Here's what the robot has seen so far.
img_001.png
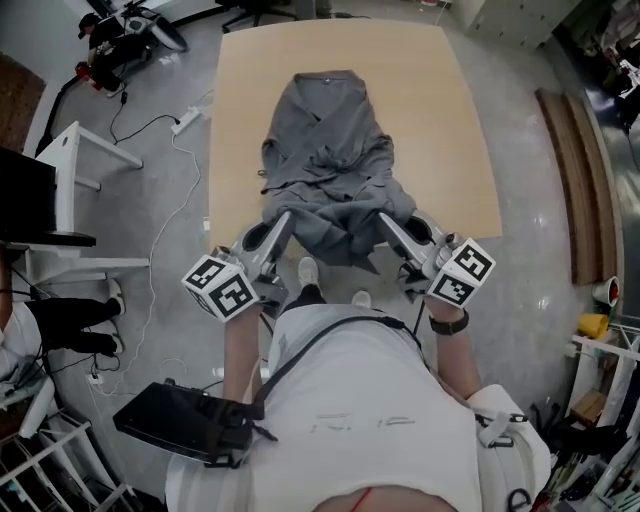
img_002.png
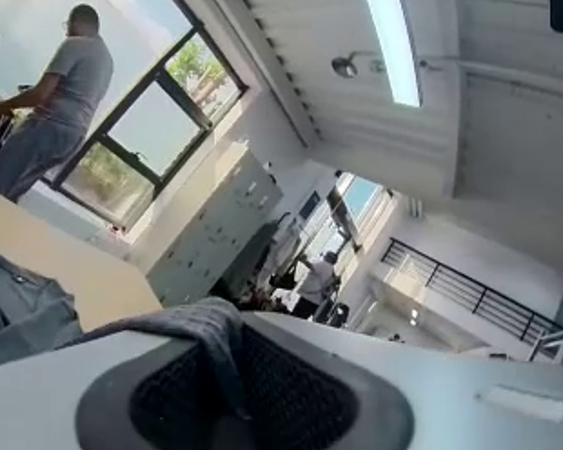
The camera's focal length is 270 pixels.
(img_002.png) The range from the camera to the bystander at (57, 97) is 0.99m.
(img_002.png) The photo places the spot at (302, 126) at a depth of 3.30m.
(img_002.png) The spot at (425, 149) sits 2.47m from the camera.
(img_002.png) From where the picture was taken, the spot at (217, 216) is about 2.48m away.
